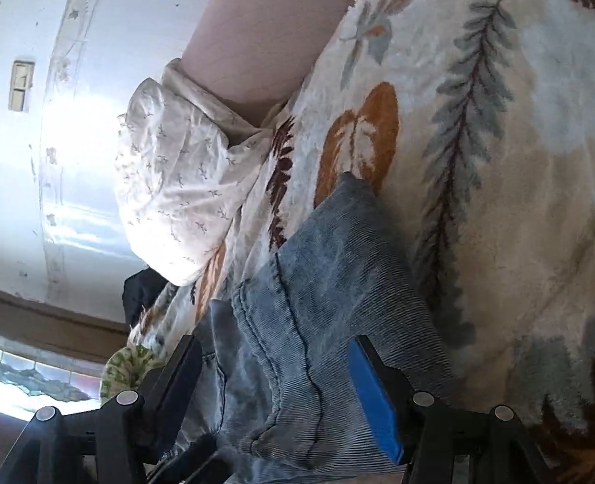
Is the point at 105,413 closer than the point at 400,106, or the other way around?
the point at 105,413

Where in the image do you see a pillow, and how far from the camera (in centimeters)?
[181,183], 43.6 centimeters

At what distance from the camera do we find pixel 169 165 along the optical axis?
451mm

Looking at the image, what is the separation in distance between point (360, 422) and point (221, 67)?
0.497 m

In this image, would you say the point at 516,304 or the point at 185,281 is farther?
the point at 185,281

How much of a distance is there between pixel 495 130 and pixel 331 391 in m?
0.175

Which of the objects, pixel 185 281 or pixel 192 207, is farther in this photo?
pixel 185 281

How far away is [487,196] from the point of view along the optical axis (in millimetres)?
130

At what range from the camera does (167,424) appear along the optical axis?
0.066 metres

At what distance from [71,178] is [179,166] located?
2.074 feet

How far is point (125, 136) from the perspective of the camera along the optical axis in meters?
0.481

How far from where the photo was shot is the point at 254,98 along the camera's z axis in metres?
0.437

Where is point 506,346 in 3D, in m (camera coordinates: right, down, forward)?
(0.094, 0.043, 0.101)

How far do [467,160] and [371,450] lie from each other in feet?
0.527

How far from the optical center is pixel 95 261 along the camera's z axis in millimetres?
1018

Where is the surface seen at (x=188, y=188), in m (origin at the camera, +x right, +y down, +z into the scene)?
(-0.170, -0.086, 0.440)

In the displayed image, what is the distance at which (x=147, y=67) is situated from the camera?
59.1 cm

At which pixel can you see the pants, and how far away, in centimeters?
(320, 308), 17.9 centimeters

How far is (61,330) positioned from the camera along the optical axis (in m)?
1.004
